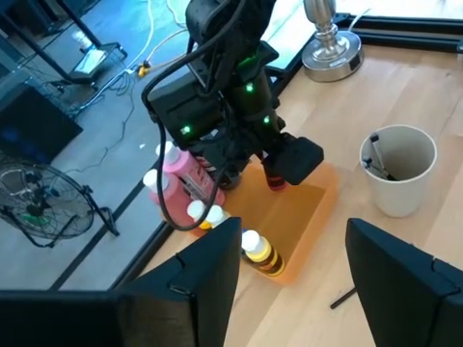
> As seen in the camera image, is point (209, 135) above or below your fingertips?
above
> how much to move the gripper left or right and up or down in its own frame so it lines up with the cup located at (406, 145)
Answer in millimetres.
right: 171 millimetres; down: 43 millimetres
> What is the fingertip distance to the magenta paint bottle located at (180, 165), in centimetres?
38.6 centimetres
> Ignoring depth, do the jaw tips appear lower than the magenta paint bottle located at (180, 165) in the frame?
yes
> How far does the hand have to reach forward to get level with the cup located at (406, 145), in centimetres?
29.3 centimetres
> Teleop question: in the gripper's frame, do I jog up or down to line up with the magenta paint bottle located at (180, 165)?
down
